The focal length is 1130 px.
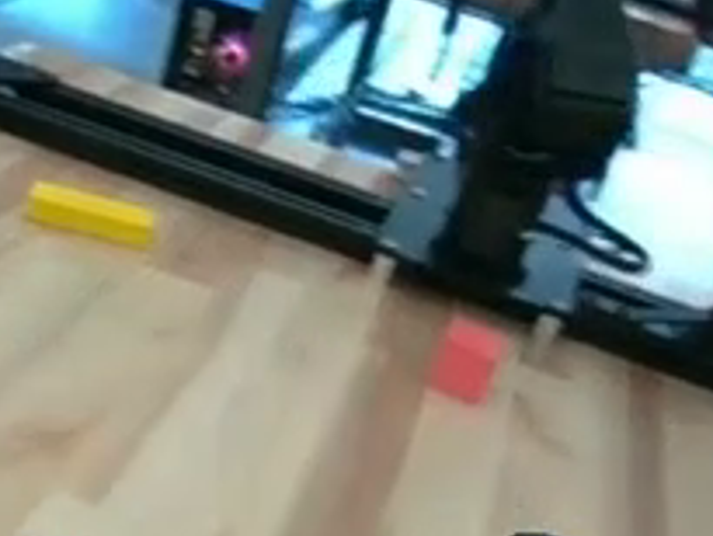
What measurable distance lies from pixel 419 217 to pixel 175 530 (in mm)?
367

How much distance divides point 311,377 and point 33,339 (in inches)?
5.78

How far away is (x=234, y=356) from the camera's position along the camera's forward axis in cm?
59.2

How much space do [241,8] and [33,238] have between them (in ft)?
6.799

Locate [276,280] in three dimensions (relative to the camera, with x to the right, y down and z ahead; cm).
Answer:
(-5.0, 0.8, 68.4)

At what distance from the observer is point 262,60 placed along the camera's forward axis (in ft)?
7.040

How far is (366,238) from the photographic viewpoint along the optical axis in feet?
2.441

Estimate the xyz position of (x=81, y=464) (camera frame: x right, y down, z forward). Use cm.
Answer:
(-11.9, 8.4, 47.0)

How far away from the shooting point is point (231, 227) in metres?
0.731

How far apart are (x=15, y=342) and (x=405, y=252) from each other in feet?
0.912

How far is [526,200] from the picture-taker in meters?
0.730

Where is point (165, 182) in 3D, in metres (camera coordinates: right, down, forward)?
(-0.130, -0.056, 0.754)

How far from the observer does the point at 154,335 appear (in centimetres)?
58.5

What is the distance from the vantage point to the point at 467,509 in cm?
53.5

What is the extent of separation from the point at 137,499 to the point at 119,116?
0.402 meters

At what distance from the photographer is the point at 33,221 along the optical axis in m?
0.655

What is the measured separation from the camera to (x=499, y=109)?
718mm

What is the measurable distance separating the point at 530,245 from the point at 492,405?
0.158 meters
